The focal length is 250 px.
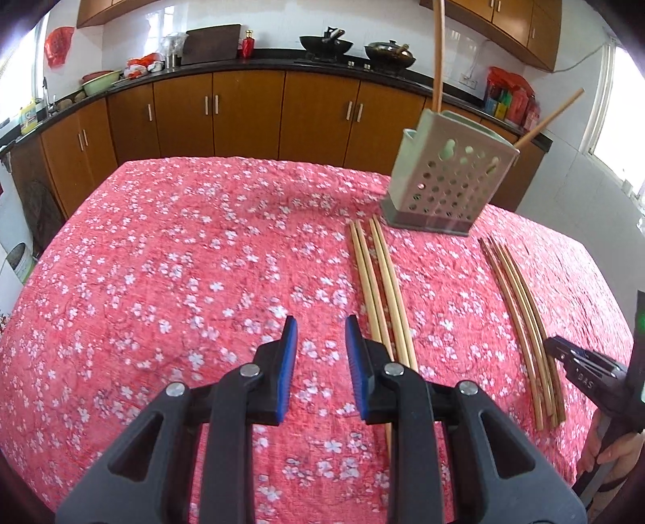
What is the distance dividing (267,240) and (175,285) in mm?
97

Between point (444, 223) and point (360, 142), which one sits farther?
point (360, 142)

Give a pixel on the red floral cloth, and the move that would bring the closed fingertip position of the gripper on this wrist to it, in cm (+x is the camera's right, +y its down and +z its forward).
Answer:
(182, 262), offset (-12.4, -3.5, 6.6)

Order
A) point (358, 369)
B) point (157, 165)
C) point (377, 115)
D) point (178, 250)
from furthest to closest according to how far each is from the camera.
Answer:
point (377, 115)
point (157, 165)
point (178, 250)
point (358, 369)

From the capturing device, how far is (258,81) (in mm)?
941

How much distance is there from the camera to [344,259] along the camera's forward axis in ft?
0.753

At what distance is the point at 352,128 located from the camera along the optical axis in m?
1.168

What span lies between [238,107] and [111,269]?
1196mm

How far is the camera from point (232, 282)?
7.54 inches

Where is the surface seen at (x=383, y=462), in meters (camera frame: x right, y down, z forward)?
(0.039, 0.124, 0.114)

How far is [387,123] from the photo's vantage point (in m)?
1.141

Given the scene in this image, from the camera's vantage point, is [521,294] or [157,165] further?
[157,165]

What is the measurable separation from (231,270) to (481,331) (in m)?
0.234

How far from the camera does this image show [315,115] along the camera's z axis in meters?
1.107

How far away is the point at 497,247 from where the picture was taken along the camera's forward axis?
285 mm

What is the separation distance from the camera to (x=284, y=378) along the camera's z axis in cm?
8.0

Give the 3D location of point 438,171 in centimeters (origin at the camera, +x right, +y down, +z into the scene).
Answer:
(12.0, -9.4, 22.1)

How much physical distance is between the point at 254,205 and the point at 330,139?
3.702ft
